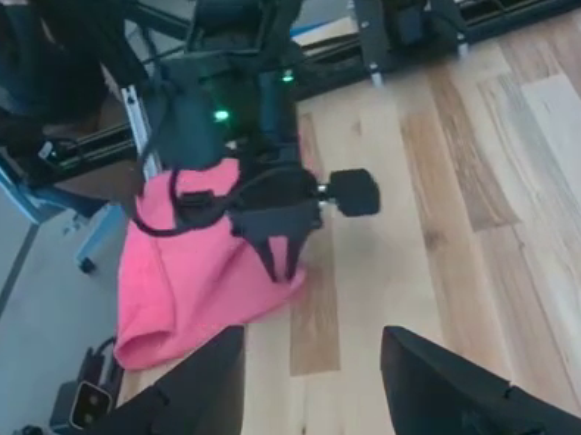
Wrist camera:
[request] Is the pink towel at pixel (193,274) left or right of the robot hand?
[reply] left
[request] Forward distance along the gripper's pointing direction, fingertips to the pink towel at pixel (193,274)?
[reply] 0.396 m
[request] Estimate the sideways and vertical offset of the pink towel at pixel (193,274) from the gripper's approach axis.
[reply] left by 0.094 m; down by 0.143 m
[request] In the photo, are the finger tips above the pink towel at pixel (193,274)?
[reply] no
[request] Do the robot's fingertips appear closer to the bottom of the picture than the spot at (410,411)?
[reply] no
